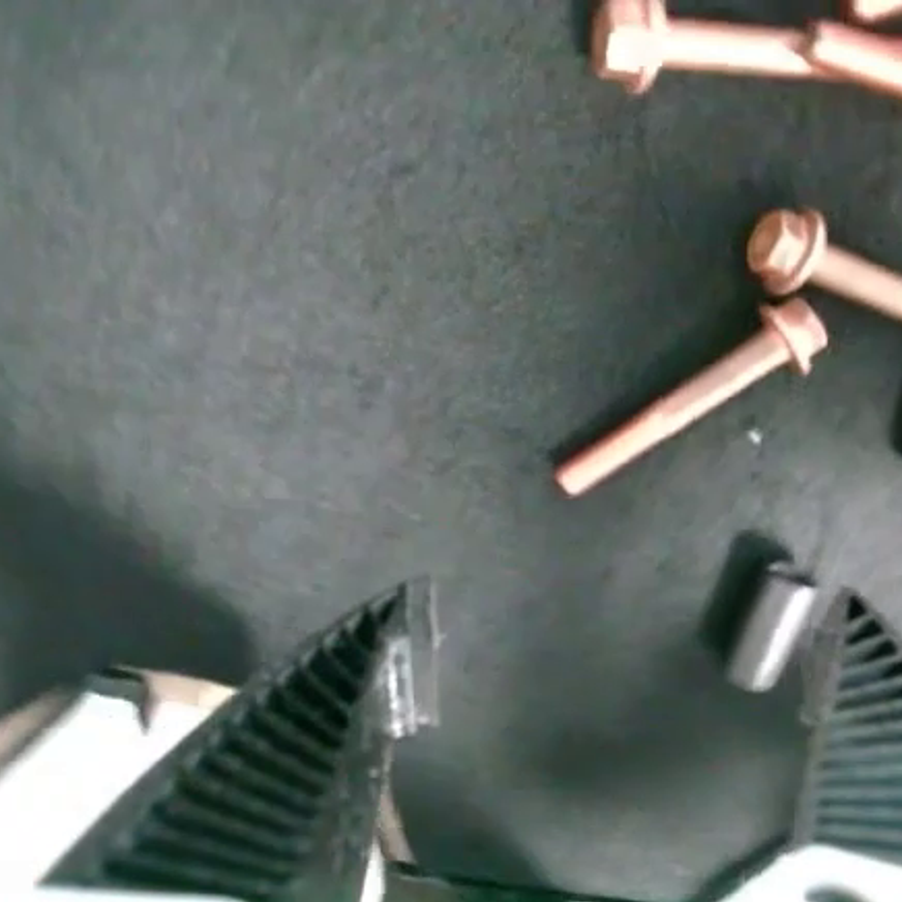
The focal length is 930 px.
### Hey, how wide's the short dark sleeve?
1.7 centimetres

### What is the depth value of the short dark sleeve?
25.2 centimetres

